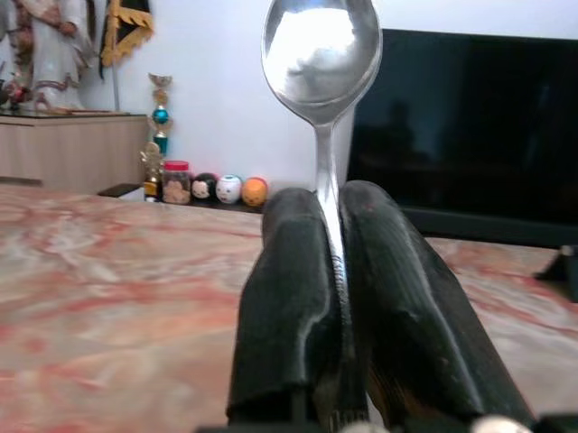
The picture puts the silver spoon near (321, 45) at a depth of 11.4 centimetres.
Of the spot at (141, 235) and the spot at (69, 365), the shallower in depth is the spot at (69, 365).
The depth of the spot at (507, 343) is 40.3 centimetres.
Between the spot at (530, 331) and the spot at (339, 60), the one lying at greater depth is the spot at (530, 331).
In camera coordinates, the spot at (163, 288) has a depth of 46.3 centimetres.
